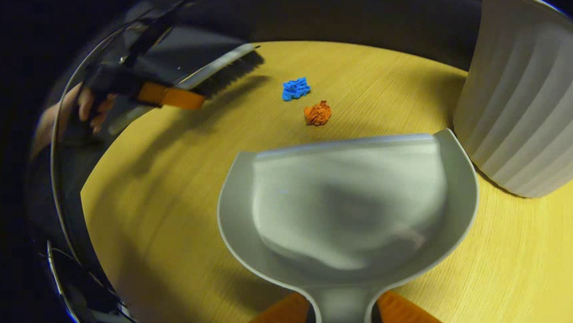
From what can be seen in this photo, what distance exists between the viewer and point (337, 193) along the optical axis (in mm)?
164

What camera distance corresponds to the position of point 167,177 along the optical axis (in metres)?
0.284

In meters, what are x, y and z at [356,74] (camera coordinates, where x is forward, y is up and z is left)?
(0.330, 0.178, -0.110)

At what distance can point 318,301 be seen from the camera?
0.301 ft

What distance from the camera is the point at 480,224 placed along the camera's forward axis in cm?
12.7

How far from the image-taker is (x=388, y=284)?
0.090 metres

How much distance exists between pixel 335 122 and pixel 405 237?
179 mm

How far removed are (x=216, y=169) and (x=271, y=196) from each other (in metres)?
0.112

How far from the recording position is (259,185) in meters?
0.192

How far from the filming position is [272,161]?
0.196m

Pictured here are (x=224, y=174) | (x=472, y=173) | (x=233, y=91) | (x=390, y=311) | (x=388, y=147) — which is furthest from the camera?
(x=233, y=91)

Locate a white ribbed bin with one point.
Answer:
[540, 109]

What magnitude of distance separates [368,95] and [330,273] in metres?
0.269

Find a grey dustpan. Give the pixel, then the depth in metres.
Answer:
(348,205), 0.156 metres

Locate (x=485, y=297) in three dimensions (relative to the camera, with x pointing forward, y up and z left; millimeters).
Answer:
(81, -128, -163)

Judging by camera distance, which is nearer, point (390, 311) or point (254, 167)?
point (390, 311)

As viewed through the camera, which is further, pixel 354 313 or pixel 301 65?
pixel 301 65

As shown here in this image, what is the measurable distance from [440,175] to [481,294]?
13.3 cm

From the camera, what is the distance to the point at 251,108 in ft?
1.075
